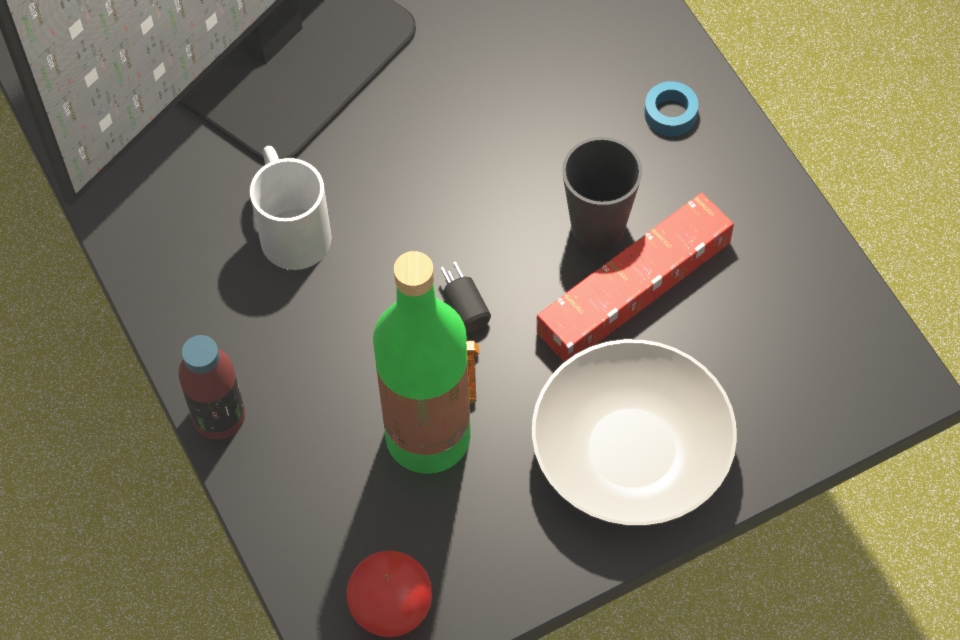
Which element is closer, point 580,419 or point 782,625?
point 580,419

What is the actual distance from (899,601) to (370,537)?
33.35 inches

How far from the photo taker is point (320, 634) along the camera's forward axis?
1.745 meters

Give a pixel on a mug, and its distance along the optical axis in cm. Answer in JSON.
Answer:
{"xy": [290, 199], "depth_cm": 192.2}

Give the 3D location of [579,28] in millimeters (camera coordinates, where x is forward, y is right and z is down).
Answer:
(2037, 99, -289)

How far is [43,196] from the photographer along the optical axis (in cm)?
266.2

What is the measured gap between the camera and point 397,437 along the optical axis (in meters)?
1.766

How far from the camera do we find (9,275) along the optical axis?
102.64 inches

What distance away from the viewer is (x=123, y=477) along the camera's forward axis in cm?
247.3

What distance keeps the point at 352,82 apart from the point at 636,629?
0.762 m

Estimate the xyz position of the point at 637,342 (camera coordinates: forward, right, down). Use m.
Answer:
(1.825, 0.140, 0.020)

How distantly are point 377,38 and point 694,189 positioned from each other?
0.349 metres

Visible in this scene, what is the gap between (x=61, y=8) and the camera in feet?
5.416

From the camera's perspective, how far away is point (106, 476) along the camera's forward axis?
2.474 m

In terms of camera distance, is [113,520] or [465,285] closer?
[465,285]

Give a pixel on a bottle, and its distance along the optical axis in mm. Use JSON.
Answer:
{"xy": [422, 372], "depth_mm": 1645}

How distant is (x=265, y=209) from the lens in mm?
1909

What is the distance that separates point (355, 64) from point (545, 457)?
18.40 inches

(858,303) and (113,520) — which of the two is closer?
(858,303)
